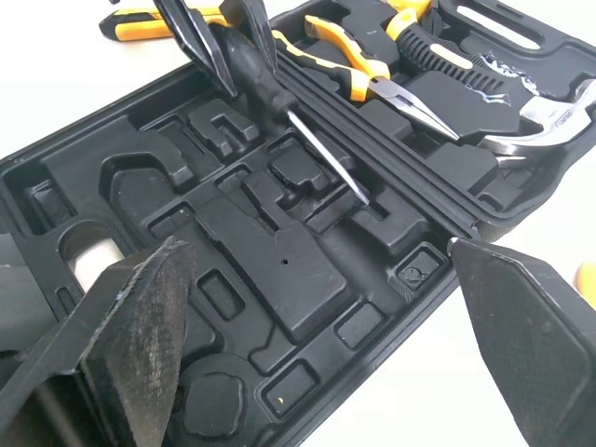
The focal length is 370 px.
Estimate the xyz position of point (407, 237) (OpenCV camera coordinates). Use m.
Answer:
(0.060, 0.007, 0.203)

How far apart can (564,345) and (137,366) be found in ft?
0.23

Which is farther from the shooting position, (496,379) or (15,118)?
(15,118)

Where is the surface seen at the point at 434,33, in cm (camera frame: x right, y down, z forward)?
(10.8, -15.2, 29.1)

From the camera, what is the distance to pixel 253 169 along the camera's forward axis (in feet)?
0.78

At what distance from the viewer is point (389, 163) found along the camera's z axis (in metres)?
0.22

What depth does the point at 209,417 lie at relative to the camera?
0.16 metres

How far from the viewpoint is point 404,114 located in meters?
0.24

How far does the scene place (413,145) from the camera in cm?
23.7

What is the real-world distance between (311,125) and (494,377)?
19.5cm

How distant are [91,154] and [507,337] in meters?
0.25

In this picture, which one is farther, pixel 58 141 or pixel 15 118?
pixel 15 118

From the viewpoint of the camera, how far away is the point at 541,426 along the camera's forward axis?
0.212ft

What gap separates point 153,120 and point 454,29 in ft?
0.81

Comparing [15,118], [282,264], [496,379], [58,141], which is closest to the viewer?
[496,379]

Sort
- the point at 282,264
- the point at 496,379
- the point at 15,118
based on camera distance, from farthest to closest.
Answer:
the point at 15,118 → the point at 282,264 → the point at 496,379

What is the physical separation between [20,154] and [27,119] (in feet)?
0.23

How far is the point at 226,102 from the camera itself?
0.838 ft

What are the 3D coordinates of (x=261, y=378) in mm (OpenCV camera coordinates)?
(-18, 74, 175)

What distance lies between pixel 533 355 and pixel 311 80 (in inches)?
8.96

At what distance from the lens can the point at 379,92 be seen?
0.813 feet

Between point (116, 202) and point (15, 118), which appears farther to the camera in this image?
point (15, 118)

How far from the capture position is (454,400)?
17.4cm
